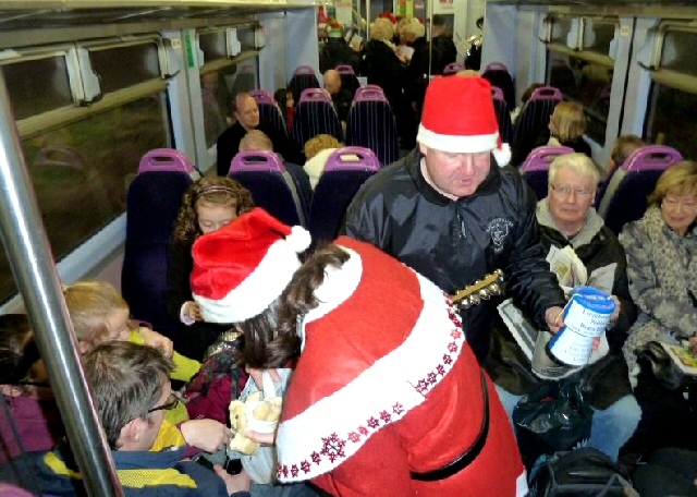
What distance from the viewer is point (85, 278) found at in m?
3.03

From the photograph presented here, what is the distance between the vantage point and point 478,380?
1299mm

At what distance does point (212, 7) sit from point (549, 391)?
110 inches

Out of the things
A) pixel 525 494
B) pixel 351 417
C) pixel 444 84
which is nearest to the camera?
pixel 351 417

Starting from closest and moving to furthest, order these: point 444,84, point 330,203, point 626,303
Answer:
point 444,84 < point 626,303 < point 330,203

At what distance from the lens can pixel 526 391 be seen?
2201 millimetres

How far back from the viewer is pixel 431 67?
856 cm

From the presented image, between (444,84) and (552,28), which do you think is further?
(552,28)

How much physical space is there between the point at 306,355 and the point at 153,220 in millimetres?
2087

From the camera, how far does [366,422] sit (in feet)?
3.39

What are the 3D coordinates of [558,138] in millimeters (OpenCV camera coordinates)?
(1642, -857, 4551)

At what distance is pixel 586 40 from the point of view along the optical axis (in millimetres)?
5941

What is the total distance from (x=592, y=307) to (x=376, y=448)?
0.81 metres

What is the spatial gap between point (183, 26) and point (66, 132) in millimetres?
1709

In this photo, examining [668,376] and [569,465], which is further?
[668,376]

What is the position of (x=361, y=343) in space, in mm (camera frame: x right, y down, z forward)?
(22, 170, 1039)

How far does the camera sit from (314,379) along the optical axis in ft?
3.37

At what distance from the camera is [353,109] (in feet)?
18.6

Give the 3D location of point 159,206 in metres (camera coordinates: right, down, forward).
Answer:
(-0.94, -0.21, 2.90)

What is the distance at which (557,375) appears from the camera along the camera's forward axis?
211 cm

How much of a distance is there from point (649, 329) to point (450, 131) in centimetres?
158

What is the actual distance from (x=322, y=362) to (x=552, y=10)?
23.1 feet

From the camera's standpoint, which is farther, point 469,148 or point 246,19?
point 246,19
